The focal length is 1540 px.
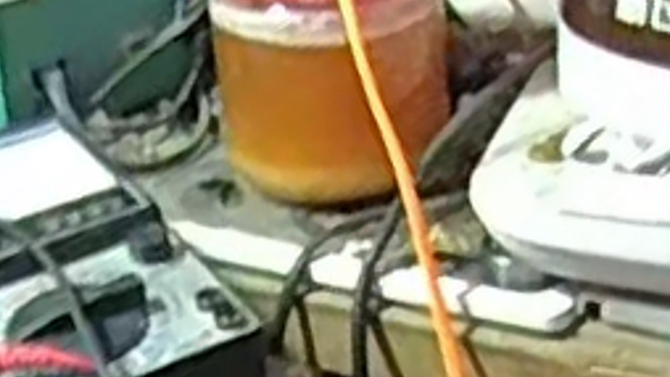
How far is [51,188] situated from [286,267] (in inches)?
3.68

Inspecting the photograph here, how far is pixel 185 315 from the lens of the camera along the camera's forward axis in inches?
20.27

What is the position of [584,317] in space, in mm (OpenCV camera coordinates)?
(88, 46, 540)

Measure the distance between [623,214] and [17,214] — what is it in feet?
0.706

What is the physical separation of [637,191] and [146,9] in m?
0.269

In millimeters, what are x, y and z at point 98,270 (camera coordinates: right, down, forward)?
(-82, 28, 533)

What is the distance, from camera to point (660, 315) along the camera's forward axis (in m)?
0.527

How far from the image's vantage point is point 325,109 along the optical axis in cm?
60.5

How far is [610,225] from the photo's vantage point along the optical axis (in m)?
0.524

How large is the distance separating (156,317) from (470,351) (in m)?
0.115

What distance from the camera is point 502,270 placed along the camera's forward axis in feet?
1.841

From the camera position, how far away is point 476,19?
70.4 centimetres

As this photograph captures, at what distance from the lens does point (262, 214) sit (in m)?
0.626

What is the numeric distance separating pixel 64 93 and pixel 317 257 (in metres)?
0.170

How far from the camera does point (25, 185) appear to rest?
0.567 metres

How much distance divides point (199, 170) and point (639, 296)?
0.220 meters

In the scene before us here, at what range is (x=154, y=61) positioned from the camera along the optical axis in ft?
2.316

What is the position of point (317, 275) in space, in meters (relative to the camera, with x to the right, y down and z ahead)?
(-0.006, 0.033, 0.577)
